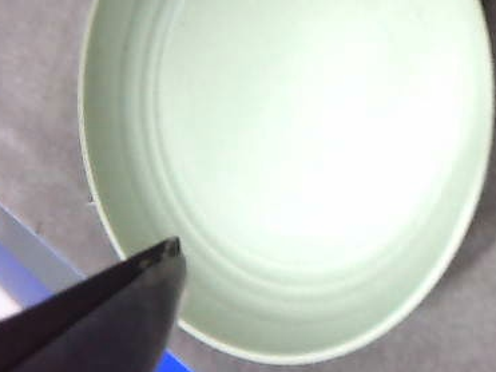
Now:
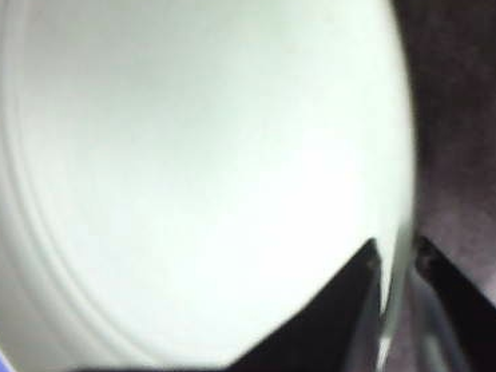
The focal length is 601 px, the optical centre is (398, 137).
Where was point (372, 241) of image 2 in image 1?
moved
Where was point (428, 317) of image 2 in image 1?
on the gripper
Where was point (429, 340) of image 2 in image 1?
on the gripper
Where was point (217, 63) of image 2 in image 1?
[321, 47]
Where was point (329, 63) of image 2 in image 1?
[402, 40]
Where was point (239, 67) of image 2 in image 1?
[338, 48]
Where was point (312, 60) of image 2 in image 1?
[390, 39]
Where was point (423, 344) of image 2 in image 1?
on the gripper
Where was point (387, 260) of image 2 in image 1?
moved
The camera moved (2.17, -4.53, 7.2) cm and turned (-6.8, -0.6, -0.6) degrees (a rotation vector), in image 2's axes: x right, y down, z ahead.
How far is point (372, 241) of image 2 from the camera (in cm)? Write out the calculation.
Match in image 1: it moved, so can't triangulate
Depth ≈ 12.8 cm
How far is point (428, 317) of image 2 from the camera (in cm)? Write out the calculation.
Match in image 1: it moves with the camera, so can't triangulate
Depth ≈ 9.9 cm
